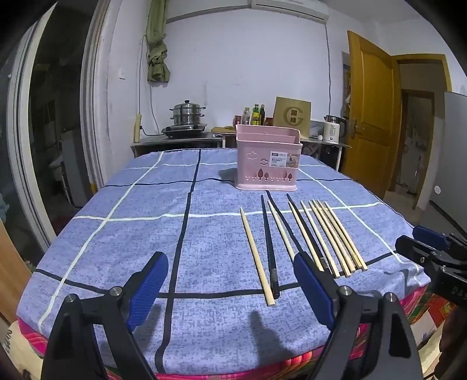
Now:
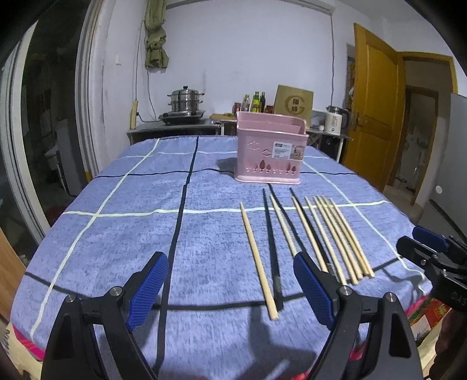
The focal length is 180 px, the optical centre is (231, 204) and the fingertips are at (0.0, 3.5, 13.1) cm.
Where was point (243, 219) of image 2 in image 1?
[243, 221]
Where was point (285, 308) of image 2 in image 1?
[281, 296]
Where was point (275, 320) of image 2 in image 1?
[272, 306]
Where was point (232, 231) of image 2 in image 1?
[233, 232]
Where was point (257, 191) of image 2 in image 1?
[256, 197]
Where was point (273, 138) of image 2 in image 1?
[270, 148]
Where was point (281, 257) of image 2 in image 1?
[277, 253]
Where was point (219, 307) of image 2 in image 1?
[221, 295]
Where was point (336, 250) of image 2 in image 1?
[329, 246]
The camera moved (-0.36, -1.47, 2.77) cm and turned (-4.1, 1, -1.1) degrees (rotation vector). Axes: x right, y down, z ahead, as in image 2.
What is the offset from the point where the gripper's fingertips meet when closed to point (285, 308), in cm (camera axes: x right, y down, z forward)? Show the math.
Same point in image 1: (281, 296)
Lens distortion: too large to triangulate
Estimated depth ≈ 14.5 cm
Right of the camera ≈ 5.1 cm
Down from the camera ≈ 9.9 cm
From the fingertips = (right, down, depth) - fingertips = (5.1, 9.9, 14.5) - (0.0, 3.5, 13.1) = (5.1, 6.4, 1.4) cm
Between the fingers? no
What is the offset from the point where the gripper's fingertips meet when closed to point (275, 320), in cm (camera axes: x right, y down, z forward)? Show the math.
Same point in image 1: (272, 306)
Lens distortion: too large to triangulate
Estimated depth ≈ 13.6 cm
Right of the camera ≈ 4.0 cm
Down from the camera ≈ 10.6 cm
From the fingertips = (right, down, depth) - fingertips = (4.0, 10.6, 13.6) - (0.0, 3.5, 13.1) = (4.0, 7.1, 0.5) cm
Between the fingers? no
